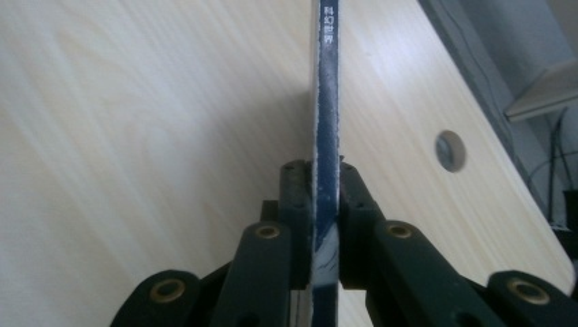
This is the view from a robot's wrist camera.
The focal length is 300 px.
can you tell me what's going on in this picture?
a black gripper is holding a thin dark-blue book or magazine by its sides above a light wood-look table, with some cables off to the right.
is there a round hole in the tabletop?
yes, there's a round hole in it over on the right.
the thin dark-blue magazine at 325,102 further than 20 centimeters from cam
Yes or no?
No
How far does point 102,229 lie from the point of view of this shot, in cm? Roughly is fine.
19 centimeters or so.
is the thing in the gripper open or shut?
it's shut, with just its thin spine facing the camera.
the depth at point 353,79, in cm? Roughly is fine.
Maybe 30 centimeters.
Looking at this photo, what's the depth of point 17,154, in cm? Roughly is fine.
It's roughly 19 centimeters from the lens.
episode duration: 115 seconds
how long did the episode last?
it lasted 115 seconds.
